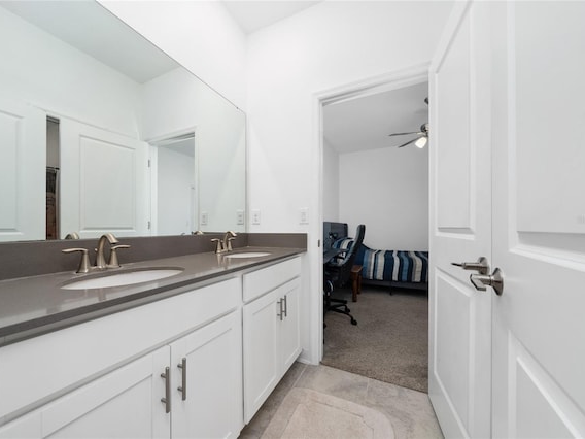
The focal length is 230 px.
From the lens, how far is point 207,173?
1.71 metres

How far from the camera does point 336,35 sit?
67.3 inches

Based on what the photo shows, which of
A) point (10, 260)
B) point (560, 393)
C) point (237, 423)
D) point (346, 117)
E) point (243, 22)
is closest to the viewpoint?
point (560, 393)

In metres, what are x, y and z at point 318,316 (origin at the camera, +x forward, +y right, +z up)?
(1.75, 0.19, -0.74)

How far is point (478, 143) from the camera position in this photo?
812mm

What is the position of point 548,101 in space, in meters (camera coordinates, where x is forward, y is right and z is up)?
(0.45, 0.47, 0.22)

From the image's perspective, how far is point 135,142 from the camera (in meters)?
1.21

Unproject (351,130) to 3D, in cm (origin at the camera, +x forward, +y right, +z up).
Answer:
(405, 102, 155)

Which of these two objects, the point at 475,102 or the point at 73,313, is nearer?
the point at 73,313

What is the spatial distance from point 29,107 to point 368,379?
88.9 inches

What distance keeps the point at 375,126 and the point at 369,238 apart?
2.36 metres

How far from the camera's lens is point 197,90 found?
5.21ft

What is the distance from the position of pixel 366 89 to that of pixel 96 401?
2.03 metres

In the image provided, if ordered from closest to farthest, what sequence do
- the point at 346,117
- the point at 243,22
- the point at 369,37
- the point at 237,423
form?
the point at 237,423, the point at 369,37, the point at 243,22, the point at 346,117

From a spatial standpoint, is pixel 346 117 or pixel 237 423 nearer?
pixel 237 423

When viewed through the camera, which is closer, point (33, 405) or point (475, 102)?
point (33, 405)

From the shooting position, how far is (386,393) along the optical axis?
1.45m

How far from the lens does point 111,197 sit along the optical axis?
110 cm

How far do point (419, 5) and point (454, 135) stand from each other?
1069 mm

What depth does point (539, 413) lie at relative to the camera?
458mm

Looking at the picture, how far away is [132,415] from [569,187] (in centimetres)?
110

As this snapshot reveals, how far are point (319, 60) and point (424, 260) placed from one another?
3205mm

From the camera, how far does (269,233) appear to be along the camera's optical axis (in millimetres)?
1913
